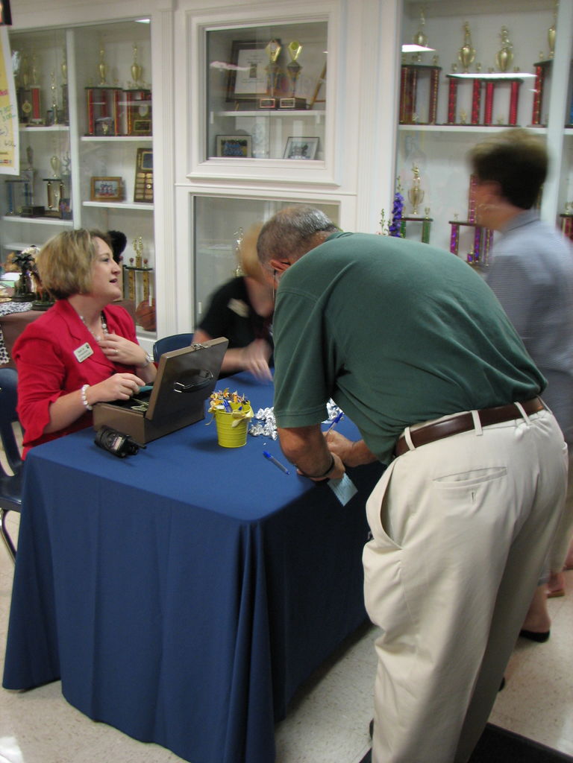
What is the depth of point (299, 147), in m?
4.31
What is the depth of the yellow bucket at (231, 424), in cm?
214.6
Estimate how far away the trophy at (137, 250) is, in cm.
543.8
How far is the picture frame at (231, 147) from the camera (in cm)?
455.9
